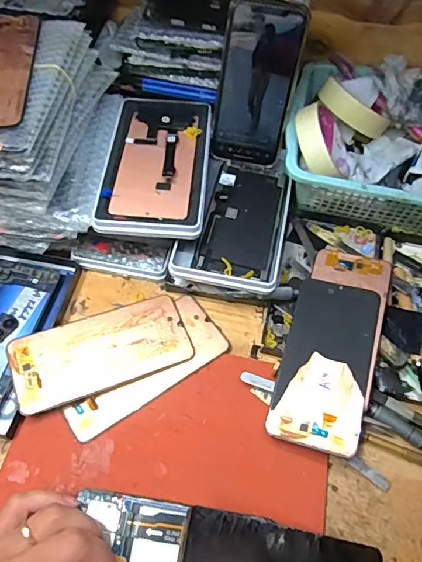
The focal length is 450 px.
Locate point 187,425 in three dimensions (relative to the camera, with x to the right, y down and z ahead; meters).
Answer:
(-0.020, 0.120, 0.368)

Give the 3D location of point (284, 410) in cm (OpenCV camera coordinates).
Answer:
(5.9, 10.5, 36.1)

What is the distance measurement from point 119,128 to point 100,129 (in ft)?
0.06

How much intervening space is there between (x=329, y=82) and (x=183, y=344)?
0.32m

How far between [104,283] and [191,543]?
0.25 meters

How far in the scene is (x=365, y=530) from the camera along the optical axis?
13.07 inches

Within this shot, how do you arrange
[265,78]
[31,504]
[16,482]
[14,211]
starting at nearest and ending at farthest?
[31,504] < [16,482] < [14,211] < [265,78]

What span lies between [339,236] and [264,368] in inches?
6.84

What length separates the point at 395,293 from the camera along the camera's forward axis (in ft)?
1.44

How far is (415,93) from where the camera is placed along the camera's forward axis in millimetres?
508

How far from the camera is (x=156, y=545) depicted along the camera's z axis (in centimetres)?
31.3

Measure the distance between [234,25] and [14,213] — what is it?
268 mm

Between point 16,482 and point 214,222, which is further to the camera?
point 214,222

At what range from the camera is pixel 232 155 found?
0.48 meters

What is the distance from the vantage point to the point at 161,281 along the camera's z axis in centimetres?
44.0

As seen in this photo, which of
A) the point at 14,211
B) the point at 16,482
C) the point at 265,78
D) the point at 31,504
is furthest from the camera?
the point at 265,78

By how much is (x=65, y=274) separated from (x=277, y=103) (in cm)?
27.3

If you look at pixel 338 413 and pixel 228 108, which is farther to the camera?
pixel 228 108

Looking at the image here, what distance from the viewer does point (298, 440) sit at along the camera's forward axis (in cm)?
34.8

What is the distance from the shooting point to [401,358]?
0.38 m

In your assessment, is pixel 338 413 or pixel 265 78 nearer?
pixel 338 413

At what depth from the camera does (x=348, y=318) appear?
15.74 inches

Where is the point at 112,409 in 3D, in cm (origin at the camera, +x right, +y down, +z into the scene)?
(-8.2, 10.7, 37.1)
